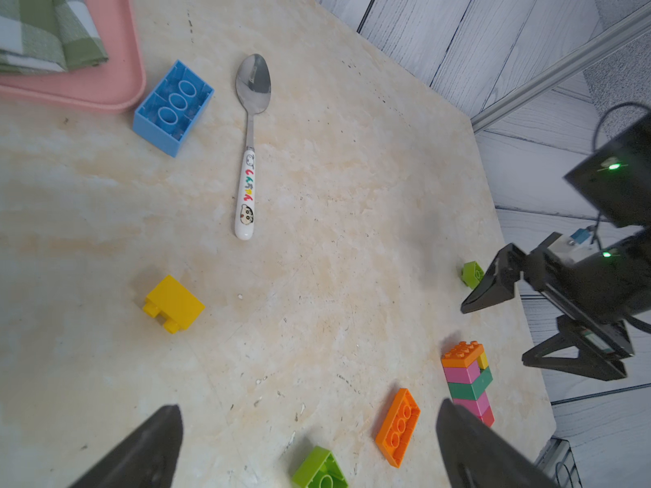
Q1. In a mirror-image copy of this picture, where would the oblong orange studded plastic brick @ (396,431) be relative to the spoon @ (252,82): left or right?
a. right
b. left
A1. b.

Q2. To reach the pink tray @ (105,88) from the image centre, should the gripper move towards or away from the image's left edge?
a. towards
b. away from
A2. a.

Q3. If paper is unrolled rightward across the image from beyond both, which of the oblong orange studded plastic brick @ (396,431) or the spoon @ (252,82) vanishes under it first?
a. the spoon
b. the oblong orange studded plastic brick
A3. a.

